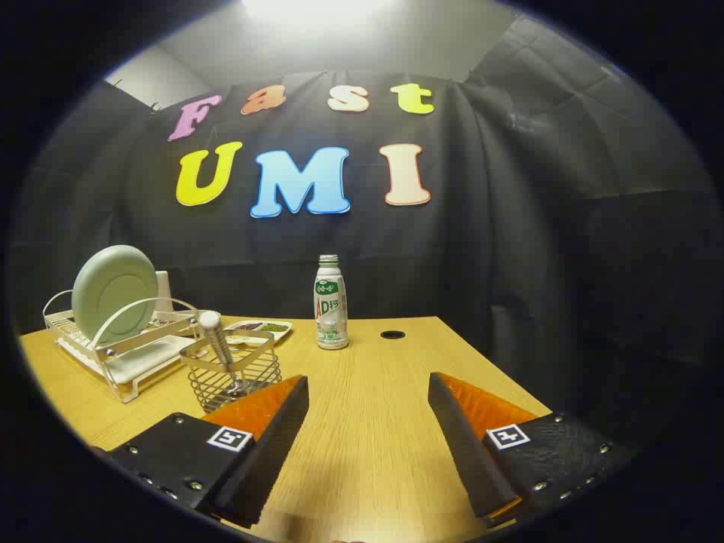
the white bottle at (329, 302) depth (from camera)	44.7 cm
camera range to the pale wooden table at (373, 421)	18.8 cm
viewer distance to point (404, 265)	83.6 cm
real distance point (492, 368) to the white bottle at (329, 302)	30.2 cm
